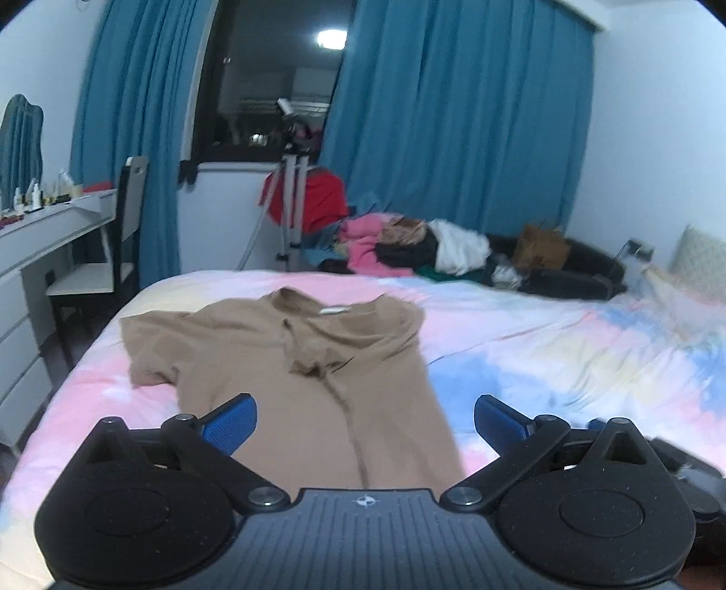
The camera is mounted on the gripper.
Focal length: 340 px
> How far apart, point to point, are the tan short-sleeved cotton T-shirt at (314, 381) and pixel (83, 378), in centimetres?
34.8
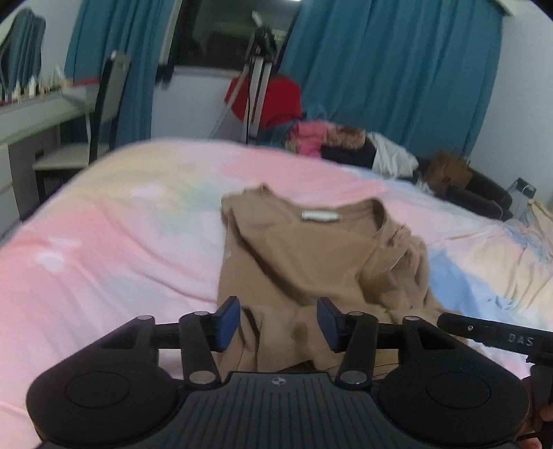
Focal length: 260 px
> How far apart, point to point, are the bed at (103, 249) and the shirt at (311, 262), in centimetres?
21.5
